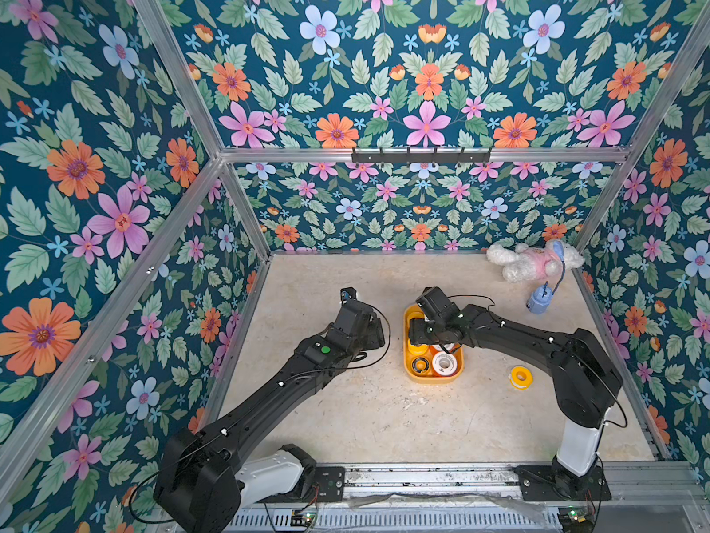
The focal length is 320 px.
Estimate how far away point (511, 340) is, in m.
0.570
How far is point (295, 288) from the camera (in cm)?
112.5
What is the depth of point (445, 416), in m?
0.855
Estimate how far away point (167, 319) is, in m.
0.783
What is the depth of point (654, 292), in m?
0.888
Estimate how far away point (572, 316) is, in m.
1.058
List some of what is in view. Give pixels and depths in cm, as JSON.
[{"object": "white plush toy pink shirt", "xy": [521, 263], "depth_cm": 105.7}, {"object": "aluminium front rail", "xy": [366, 484], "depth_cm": 76.6}]
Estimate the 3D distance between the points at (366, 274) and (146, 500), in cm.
80.6
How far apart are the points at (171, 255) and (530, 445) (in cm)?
99.9
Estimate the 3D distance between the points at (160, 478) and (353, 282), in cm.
77.8
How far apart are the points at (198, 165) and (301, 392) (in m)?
0.734
